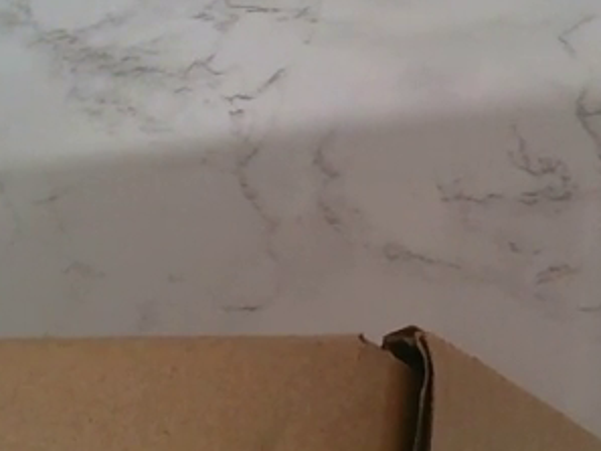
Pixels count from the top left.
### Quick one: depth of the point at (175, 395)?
11.4 cm.

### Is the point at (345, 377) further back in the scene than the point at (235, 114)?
No.

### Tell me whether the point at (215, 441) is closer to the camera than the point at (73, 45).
Yes.

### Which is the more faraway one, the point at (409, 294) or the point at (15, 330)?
The point at (15, 330).

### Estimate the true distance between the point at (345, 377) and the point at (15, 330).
30.0 cm.

